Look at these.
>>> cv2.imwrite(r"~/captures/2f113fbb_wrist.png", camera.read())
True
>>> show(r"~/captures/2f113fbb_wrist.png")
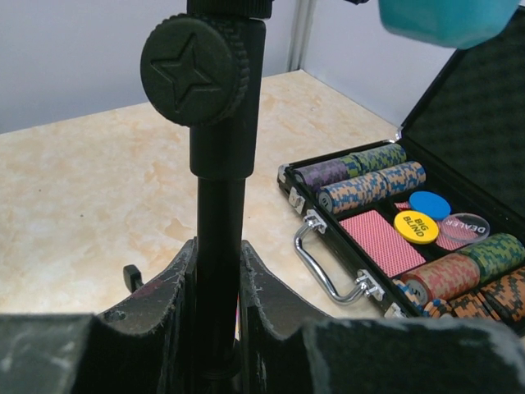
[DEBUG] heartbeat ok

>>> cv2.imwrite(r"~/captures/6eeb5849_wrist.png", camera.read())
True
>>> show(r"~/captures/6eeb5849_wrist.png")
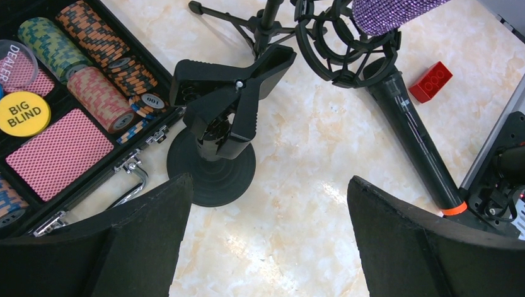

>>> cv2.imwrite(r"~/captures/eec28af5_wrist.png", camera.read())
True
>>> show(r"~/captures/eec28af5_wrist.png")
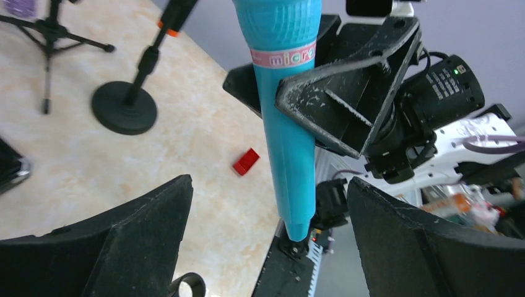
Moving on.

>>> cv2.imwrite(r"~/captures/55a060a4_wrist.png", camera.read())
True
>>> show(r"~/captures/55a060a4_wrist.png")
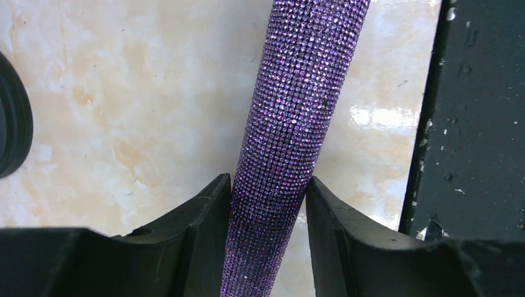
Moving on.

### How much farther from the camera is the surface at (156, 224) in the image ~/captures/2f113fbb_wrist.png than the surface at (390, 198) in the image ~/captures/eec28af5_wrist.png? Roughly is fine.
33 cm.

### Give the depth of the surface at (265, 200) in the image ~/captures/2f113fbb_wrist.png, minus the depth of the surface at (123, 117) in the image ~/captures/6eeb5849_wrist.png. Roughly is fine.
19 cm.

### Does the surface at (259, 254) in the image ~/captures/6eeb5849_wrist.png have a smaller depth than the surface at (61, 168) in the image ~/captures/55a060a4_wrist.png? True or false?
False.

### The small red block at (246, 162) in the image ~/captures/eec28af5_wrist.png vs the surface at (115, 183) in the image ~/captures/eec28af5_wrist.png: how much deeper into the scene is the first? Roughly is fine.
17 cm.

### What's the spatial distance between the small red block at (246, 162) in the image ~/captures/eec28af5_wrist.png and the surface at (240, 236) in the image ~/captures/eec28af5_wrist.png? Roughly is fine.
15 cm.

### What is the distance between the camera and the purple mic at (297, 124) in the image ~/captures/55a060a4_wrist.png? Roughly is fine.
11 cm.

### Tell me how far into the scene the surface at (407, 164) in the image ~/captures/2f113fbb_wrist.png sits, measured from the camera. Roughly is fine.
51 cm.

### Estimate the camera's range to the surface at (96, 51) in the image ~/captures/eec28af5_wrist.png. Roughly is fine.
51 cm.

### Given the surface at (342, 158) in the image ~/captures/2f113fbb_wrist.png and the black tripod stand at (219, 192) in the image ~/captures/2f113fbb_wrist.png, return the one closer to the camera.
The black tripod stand at (219, 192) in the image ~/captures/2f113fbb_wrist.png.

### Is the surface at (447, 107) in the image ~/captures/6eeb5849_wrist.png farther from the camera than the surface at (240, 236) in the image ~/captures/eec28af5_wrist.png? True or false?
False.

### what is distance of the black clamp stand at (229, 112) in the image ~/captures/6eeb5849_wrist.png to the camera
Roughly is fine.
14 cm.

